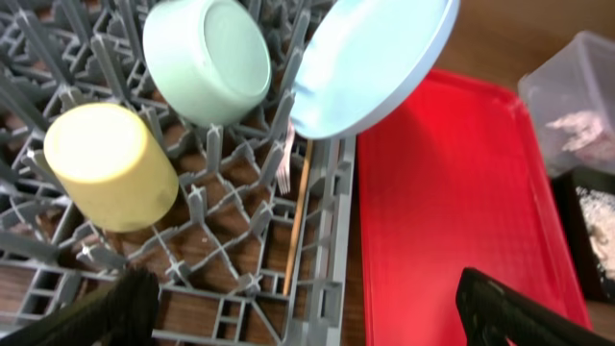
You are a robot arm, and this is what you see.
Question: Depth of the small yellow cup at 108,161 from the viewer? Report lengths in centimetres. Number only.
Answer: 18.4

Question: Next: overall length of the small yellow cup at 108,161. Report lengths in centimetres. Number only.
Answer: 9.8

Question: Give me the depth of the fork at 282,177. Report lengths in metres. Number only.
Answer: 0.313

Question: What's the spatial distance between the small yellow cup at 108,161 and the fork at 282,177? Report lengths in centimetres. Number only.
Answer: 16.0

